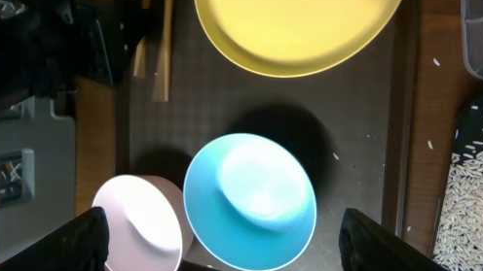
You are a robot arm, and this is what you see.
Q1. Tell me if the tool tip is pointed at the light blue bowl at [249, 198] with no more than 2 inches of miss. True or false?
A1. false

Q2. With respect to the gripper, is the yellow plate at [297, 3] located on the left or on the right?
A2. right

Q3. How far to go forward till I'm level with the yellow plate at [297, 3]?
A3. 9.1 inches

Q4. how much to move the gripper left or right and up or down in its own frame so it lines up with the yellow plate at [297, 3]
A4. right 2.7 inches / up 1.9 inches

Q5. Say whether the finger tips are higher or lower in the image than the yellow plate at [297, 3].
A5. lower

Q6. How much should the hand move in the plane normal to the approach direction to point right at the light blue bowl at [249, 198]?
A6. right 1.1 inches / down 5.1 inches

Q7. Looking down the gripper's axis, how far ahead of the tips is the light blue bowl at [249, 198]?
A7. 7.2 inches

